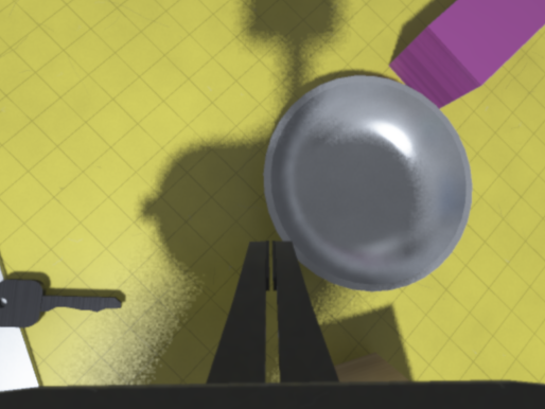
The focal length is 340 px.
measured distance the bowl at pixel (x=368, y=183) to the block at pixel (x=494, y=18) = 3.6 inches
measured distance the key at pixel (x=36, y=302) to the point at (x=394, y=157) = 6.9 inches
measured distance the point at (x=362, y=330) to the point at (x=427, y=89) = 4.9 inches
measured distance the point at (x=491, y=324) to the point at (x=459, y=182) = 3.0 inches
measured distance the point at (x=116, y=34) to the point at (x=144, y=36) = 0.5 inches
